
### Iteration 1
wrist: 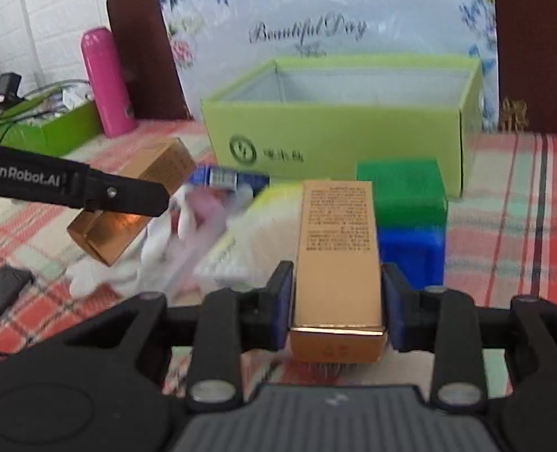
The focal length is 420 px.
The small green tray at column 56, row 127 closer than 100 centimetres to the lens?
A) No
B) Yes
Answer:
B)
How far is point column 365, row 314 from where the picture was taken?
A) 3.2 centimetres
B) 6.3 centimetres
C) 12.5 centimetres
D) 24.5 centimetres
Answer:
C)
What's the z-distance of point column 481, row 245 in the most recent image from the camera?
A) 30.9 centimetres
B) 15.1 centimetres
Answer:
A)

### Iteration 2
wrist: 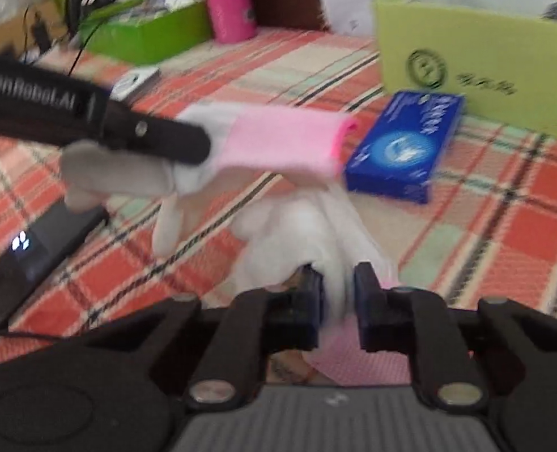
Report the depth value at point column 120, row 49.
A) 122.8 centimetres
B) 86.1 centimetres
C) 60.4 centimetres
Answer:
C)

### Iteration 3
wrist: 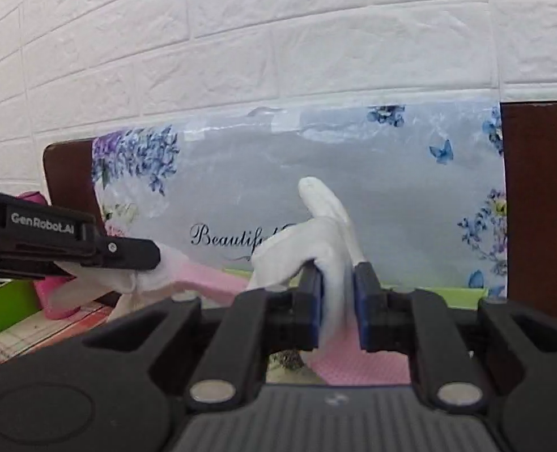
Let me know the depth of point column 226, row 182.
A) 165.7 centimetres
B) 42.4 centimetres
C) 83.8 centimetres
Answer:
B)

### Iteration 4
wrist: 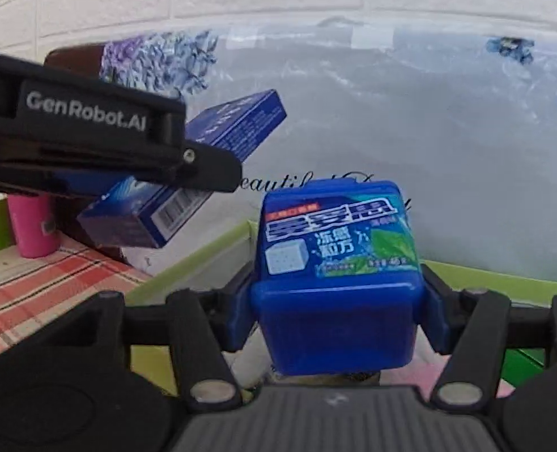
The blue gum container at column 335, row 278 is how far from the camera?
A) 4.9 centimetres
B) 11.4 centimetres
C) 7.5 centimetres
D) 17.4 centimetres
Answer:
B)
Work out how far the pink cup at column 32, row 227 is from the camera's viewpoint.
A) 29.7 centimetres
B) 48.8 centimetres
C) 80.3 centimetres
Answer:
B)
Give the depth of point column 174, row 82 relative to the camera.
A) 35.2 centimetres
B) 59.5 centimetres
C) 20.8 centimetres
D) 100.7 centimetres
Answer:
A)
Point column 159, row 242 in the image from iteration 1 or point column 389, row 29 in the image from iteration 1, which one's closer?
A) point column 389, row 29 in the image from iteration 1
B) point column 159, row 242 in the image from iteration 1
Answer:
B)
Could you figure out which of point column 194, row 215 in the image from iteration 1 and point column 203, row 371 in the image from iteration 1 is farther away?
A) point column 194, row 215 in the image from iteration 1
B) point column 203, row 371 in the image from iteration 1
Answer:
A)
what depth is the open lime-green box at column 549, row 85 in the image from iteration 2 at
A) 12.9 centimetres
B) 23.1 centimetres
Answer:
B)
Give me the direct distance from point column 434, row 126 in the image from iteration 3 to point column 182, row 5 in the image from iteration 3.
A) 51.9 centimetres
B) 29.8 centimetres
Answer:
B)
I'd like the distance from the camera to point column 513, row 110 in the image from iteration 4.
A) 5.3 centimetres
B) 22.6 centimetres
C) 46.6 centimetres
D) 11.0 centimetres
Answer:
B)
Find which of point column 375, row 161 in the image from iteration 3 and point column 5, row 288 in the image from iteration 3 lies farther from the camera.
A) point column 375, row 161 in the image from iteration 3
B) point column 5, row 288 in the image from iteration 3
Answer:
B)
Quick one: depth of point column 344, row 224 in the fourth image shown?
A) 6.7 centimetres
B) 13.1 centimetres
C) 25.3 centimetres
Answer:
B)
